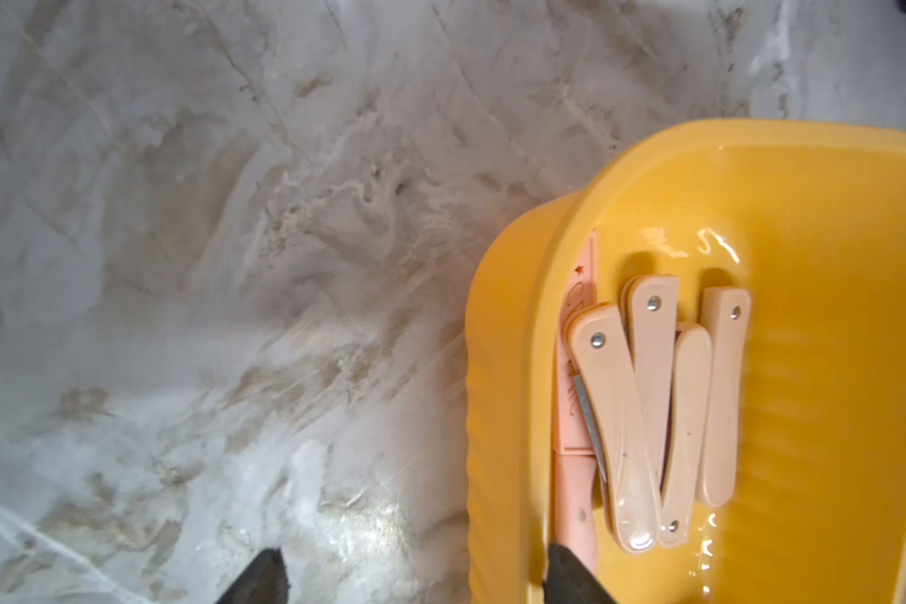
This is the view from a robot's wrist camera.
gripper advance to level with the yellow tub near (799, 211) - 89 millimeters
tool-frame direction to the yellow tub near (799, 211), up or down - up
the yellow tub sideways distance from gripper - 140 millimeters right
